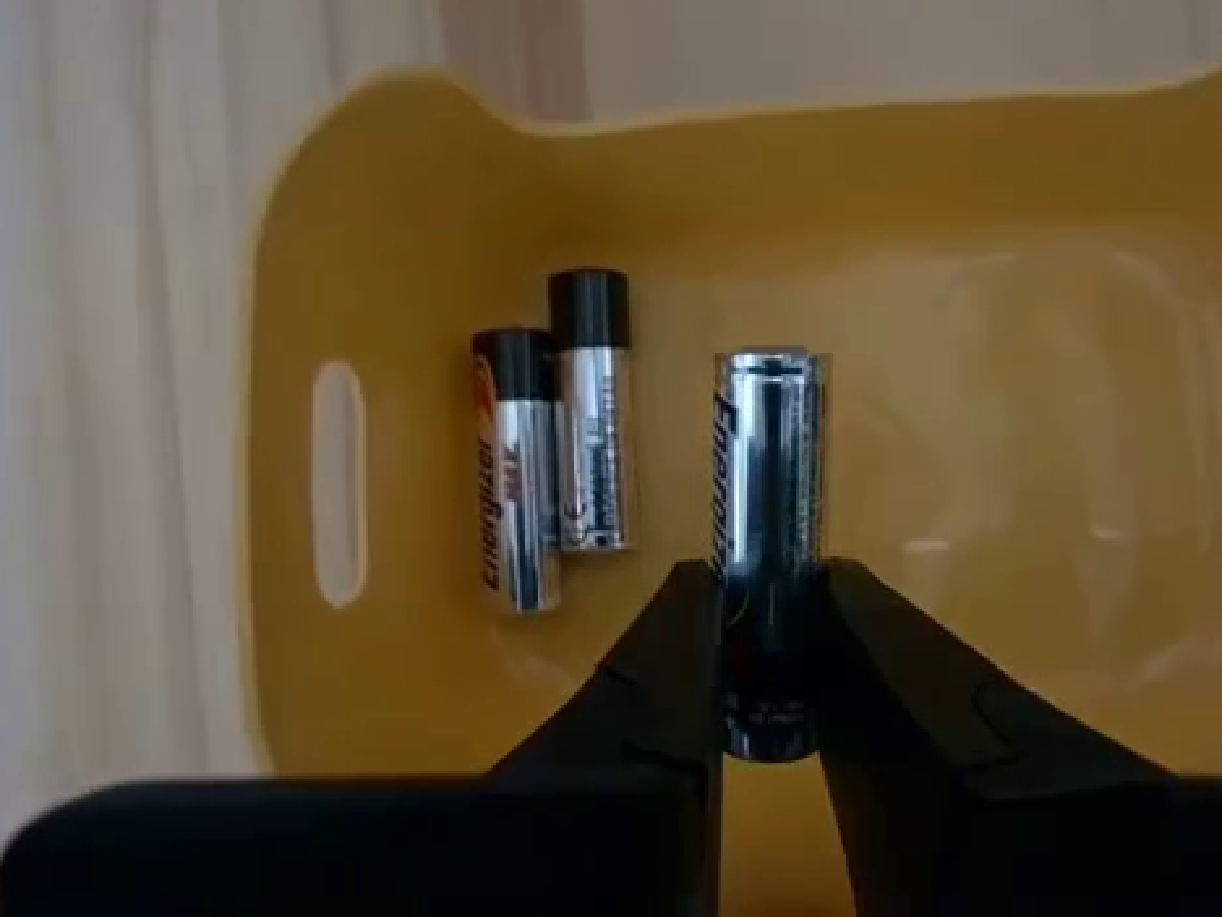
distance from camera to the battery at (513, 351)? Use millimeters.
It's roughly 146 millimeters from the lens.
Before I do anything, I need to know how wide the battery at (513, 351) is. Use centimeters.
About 1.3 centimeters across.
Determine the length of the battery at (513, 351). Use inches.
around 1.9 inches
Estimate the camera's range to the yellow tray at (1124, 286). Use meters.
About 0.147 meters.
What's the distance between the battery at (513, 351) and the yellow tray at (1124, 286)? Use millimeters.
Around 107 millimeters.
